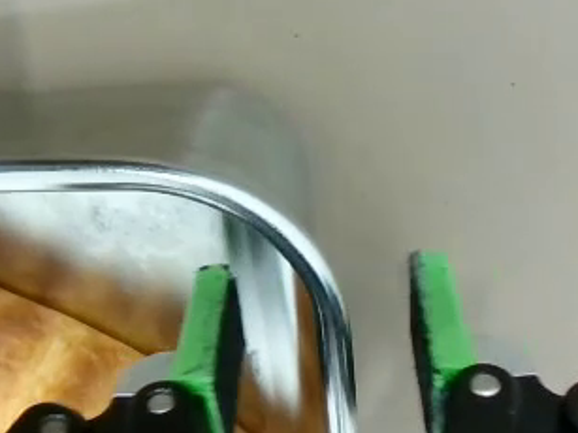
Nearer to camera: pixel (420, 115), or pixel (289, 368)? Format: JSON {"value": "pixel (420, 115)"}
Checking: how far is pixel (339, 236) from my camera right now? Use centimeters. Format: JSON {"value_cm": 16.5}
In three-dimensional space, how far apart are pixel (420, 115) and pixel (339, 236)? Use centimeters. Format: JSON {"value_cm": 3.6}
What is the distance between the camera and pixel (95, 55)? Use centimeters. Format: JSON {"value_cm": 14.4}
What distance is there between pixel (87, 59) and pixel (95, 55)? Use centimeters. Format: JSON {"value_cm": 0.2}
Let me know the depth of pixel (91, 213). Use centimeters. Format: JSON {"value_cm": 16.4}
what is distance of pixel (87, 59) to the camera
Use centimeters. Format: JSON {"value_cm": 14.5}
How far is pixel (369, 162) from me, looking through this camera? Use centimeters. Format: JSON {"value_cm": 15.3}
